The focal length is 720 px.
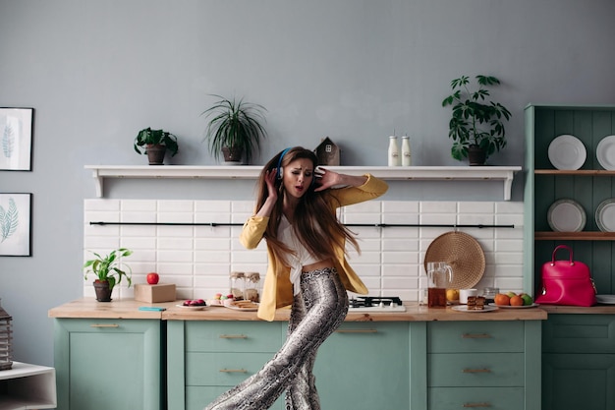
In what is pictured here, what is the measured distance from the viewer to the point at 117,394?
408 centimetres

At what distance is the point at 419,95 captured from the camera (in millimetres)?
4668

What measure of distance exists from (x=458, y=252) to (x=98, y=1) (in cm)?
284

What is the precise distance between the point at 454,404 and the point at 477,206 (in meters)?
1.28

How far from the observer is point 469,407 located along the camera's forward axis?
4.05 m

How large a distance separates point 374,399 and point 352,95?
1896 millimetres

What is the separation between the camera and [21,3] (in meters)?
4.71

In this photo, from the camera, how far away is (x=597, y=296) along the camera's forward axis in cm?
445

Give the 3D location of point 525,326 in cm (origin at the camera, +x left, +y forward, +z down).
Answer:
(-122, 406, 68)

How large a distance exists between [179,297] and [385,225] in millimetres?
1398

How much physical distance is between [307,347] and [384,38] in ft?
7.53

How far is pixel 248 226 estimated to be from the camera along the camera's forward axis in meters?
3.35

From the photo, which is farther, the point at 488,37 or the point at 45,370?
the point at 488,37

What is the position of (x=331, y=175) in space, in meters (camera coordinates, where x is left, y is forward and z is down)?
(-0.12, 3.49, -0.14)

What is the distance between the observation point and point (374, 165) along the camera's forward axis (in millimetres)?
4645

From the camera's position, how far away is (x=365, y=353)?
13.2ft

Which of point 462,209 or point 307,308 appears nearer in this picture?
point 307,308

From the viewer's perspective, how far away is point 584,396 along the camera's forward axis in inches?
166

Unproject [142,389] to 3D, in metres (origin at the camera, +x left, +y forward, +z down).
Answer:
(0.92, 4.06, 1.04)

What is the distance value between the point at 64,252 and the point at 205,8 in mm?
1827
